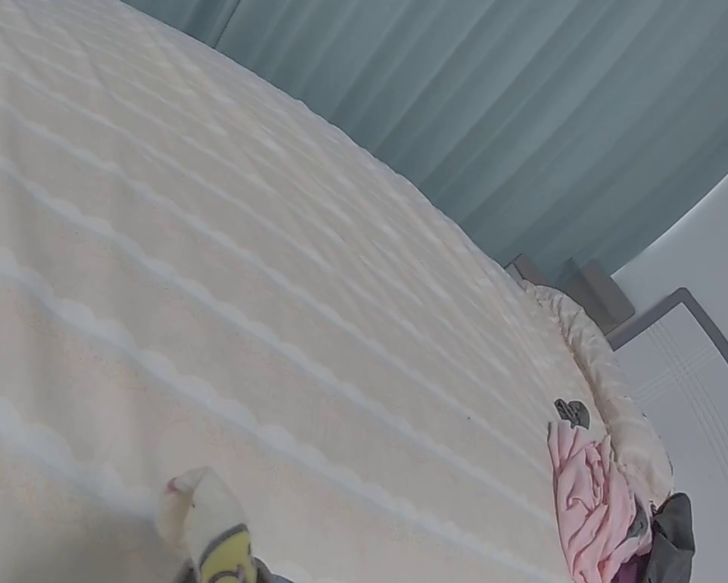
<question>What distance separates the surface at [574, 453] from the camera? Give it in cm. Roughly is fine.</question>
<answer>56 centimetres.</answer>
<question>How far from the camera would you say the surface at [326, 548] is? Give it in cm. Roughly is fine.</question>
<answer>20 centimetres.</answer>
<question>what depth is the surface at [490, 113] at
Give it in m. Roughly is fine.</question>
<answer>1.28 metres.</answer>
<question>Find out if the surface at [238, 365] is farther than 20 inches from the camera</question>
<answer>No.</answer>
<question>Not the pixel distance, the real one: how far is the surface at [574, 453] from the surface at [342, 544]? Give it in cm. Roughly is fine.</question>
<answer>49 centimetres.</answer>
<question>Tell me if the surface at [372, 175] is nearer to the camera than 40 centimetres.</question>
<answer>No.</answer>
